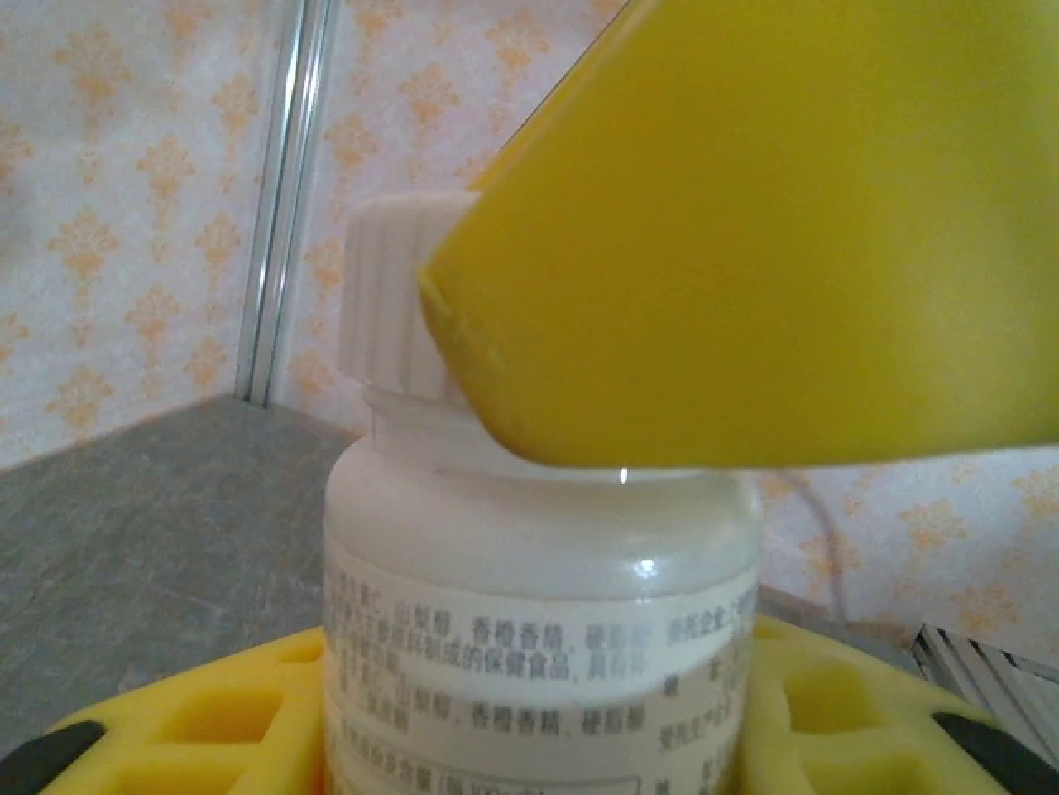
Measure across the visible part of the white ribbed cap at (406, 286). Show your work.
Physical span ≈ 1.7 cm
Edges: (406, 196), (406, 395)
Span in pixels = 395 - 196 = 199 px
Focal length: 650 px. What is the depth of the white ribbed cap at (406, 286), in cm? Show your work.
Depth = focal length × physical span / span in pixels = 650 × 1.7 / 199 = 5.6 cm
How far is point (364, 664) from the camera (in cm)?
5.8
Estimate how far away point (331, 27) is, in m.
0.611
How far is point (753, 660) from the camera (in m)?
0.073
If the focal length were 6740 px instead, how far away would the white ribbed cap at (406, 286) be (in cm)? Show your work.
Depth = focal length × physical span / span in pixels = 6740 × 1.7 / 199 = 57.6 cm
